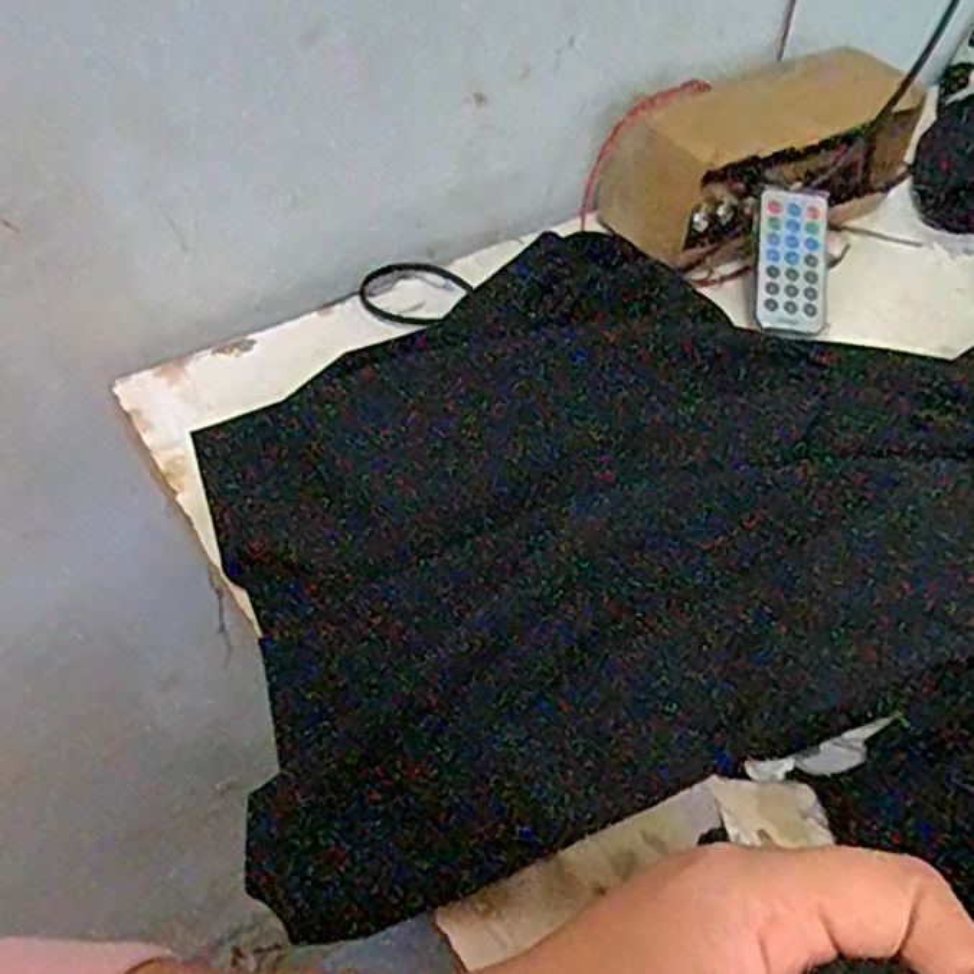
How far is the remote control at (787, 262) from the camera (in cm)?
51.8
